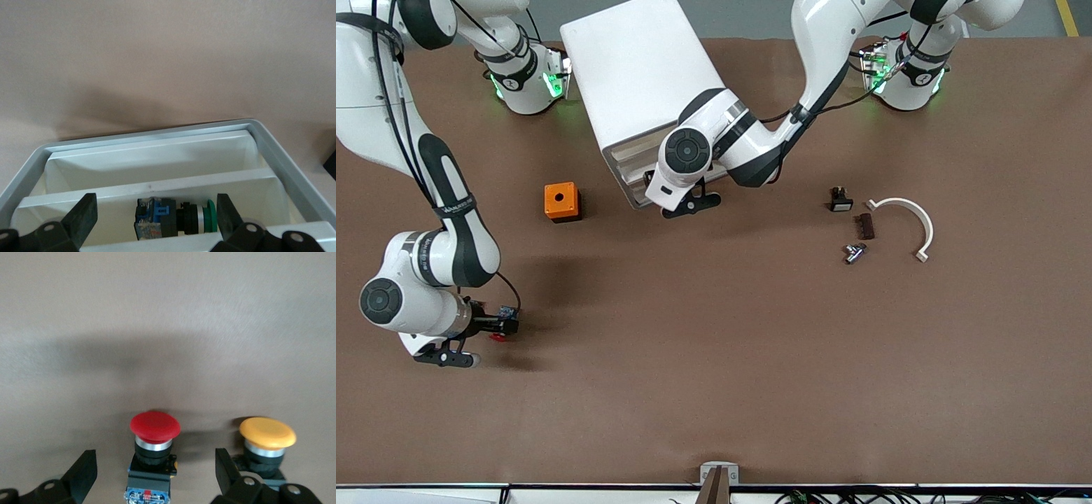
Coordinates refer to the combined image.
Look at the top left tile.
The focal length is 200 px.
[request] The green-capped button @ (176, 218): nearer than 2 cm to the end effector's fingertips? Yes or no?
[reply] No.
